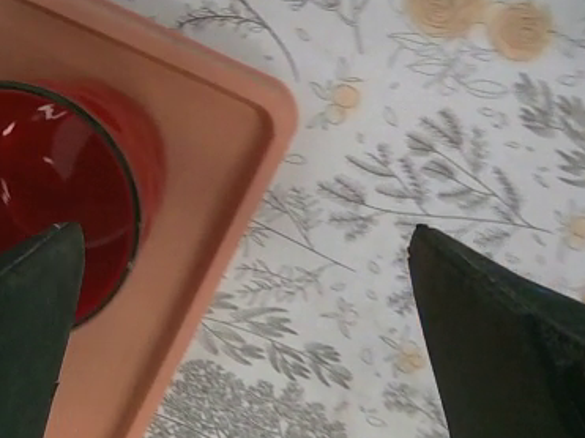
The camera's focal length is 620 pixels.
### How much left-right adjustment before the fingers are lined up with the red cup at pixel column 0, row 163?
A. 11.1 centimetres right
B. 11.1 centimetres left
B

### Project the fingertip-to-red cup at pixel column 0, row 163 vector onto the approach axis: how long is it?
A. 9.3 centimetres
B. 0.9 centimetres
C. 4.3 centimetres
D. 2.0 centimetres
A

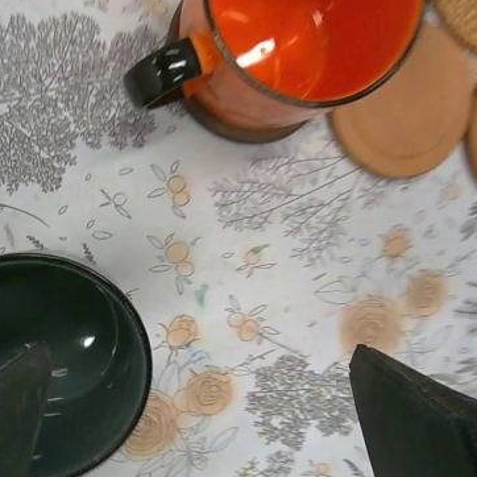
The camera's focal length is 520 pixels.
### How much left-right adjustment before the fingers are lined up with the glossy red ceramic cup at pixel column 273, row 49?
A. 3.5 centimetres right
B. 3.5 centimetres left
A

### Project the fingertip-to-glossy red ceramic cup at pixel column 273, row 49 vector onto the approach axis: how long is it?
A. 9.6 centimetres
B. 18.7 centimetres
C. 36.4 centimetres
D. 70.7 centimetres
B

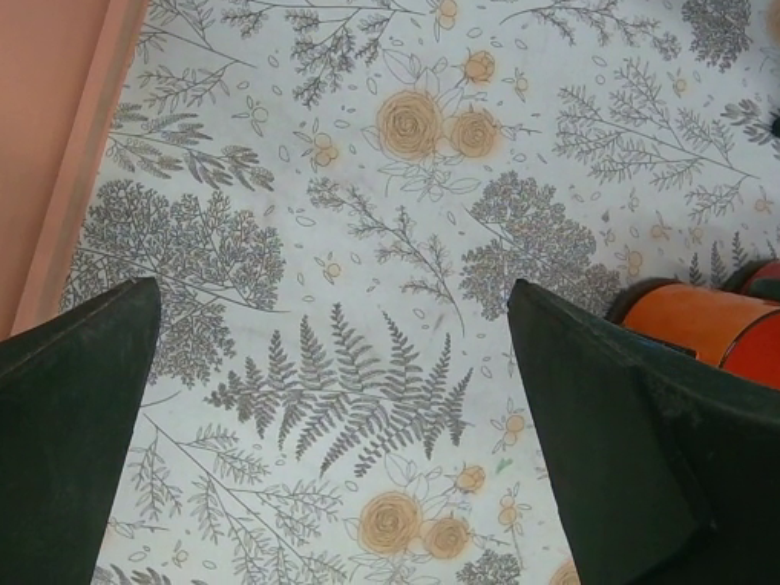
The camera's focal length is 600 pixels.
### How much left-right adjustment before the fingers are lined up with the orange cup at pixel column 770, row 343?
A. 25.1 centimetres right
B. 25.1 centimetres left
A

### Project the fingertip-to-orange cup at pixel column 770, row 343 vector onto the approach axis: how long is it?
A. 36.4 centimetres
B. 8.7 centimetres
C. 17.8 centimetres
B

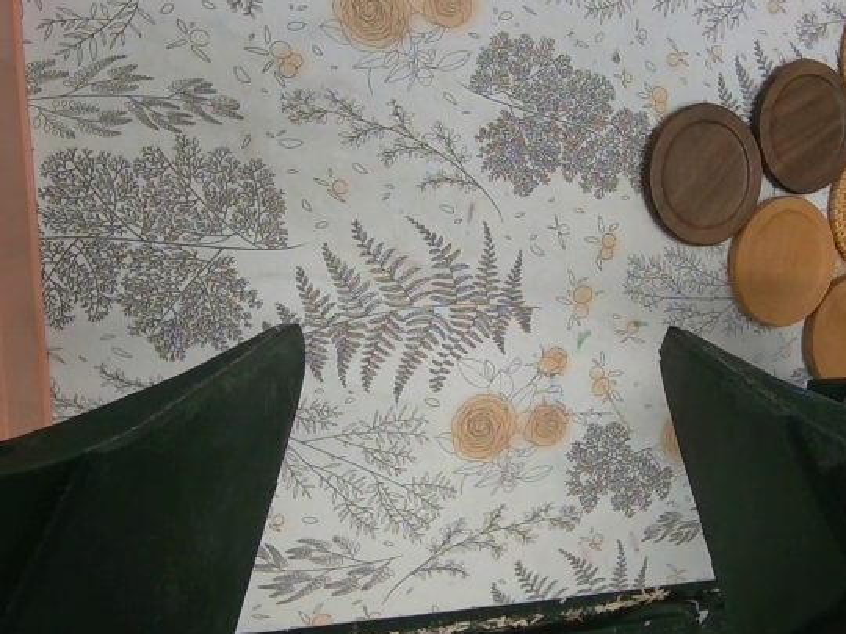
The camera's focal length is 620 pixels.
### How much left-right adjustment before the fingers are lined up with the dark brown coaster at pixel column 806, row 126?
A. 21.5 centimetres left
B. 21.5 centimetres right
B

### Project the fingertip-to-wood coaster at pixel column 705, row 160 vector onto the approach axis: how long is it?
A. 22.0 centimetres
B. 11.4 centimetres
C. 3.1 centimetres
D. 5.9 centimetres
A

